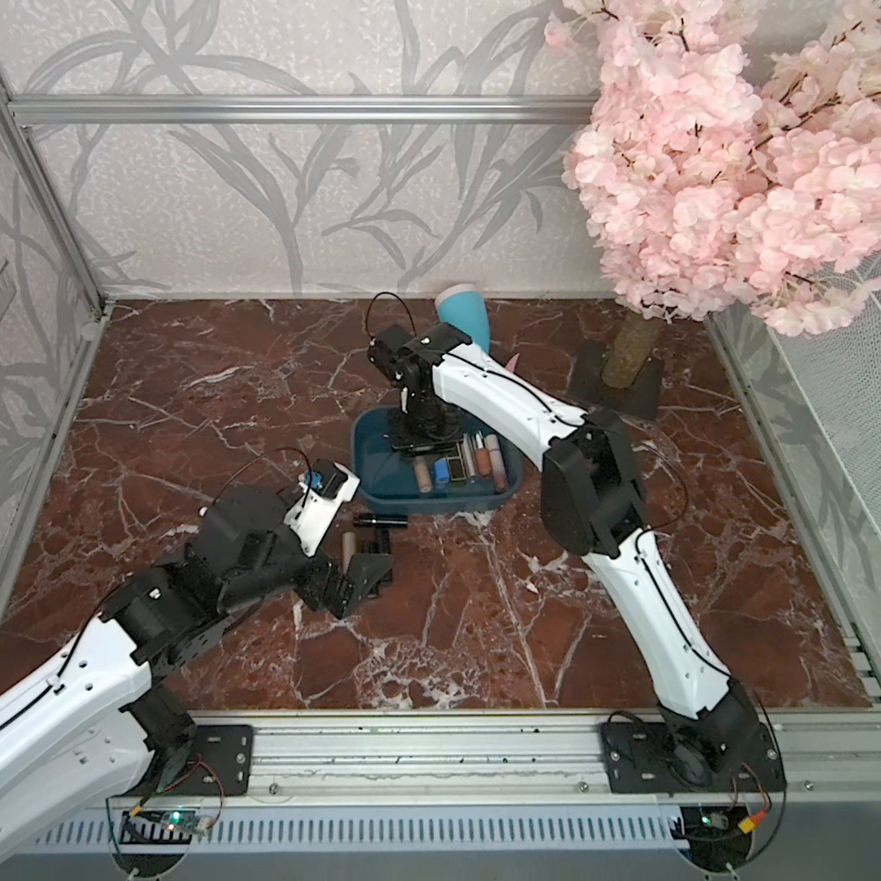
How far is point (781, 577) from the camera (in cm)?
89.5
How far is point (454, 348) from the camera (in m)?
0.755
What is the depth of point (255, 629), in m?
0.851
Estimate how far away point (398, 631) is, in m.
0.852
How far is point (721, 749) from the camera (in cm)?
64.5
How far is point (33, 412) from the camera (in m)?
1.074
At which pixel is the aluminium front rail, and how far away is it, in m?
(460, 762), 0.762 m
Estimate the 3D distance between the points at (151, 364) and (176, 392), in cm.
8.6
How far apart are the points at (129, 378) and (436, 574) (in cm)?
61.3
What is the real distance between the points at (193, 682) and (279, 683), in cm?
10.9
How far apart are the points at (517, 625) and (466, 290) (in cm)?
55.6
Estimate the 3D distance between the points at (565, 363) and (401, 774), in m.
0.682
